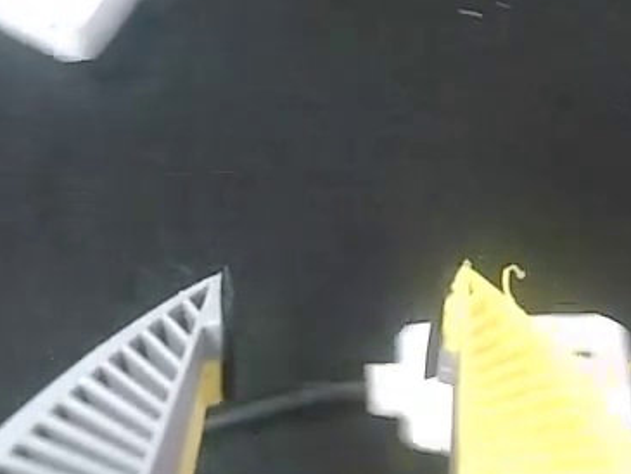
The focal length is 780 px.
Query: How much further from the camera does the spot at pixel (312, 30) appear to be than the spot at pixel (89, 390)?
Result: Approximately 12.2 centimetres.
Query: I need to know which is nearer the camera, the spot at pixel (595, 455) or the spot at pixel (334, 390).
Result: The spot at pixel (595, 455), I think.
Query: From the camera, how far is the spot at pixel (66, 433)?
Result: Depth: 9.2 centimetres.
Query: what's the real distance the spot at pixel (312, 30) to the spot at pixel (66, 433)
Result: Around 15.4 centimetres, point to point.
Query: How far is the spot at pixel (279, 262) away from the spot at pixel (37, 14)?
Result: About 8.7 centimetres, straight-line.
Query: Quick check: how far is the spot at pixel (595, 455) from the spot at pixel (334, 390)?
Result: About 10.3 centimetres.
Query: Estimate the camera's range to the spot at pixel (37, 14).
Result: 19.4 centimetres or so.
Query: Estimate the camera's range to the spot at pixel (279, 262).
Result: Maybe 19.7 centimetres.
